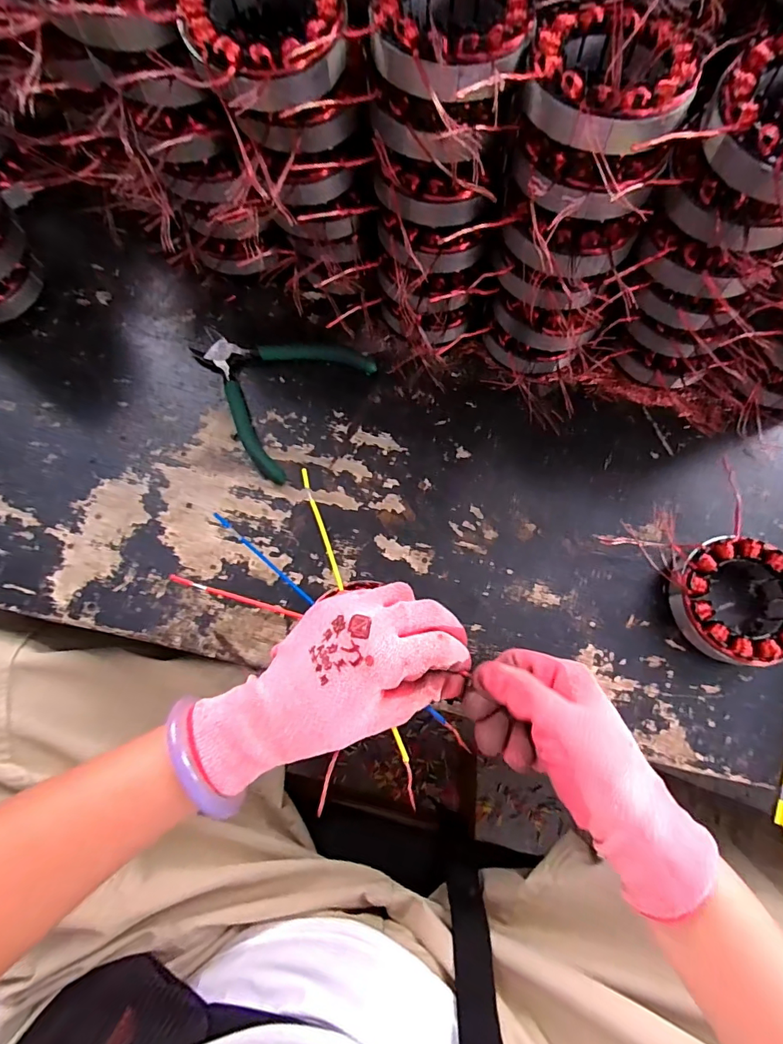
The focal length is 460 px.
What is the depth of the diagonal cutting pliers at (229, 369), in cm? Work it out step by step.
Opposite edges: (369, 356), (267, 479)
Physical size across the line of sight: about 13.4 cm
Size in the image = sqrt((369 - 267)^2 + (479 - 356)^2) = 160 px
Depth = focal length * physical size / size in the image = 460 * 13.4 / 160 = 38.5 cm
